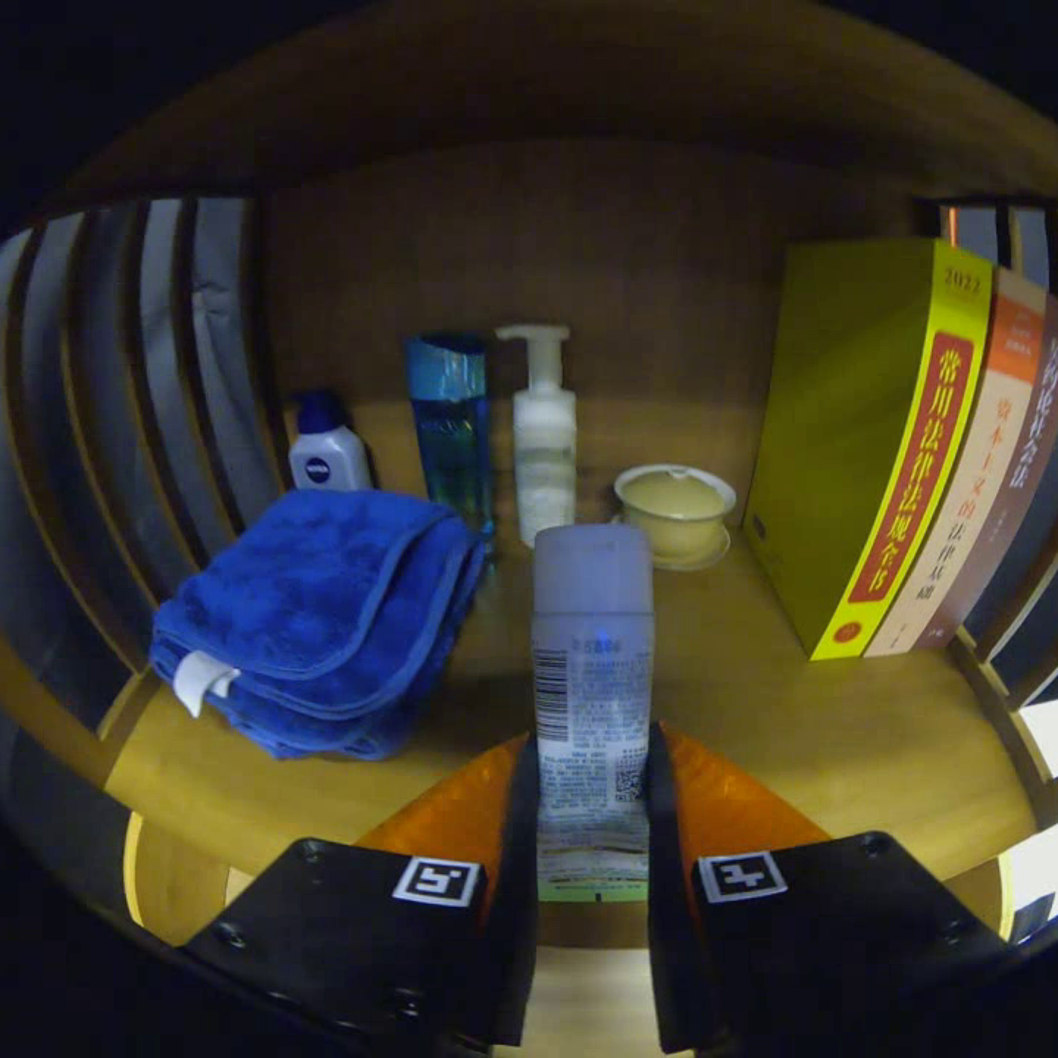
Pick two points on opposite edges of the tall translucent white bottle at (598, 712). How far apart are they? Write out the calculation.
Physical size ≈ 3.0 cm
Opposite edges: (535, 712), (650, 712)
Size in pixels = 650 - 535 = 115 px
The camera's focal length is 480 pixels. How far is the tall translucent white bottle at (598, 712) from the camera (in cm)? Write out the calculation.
Distance from the camera = focal length × physical size / size in pixels = 480 × 3.0 / 115 = 12.5 cm
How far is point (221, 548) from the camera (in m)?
0.28
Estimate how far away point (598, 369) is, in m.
0.33
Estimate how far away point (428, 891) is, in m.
0.05
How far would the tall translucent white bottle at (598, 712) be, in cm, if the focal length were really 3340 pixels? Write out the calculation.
Distance from the camera = focal length × physical size / size in pixels = 3340 × 3.0 / 115 = 87.1 cm
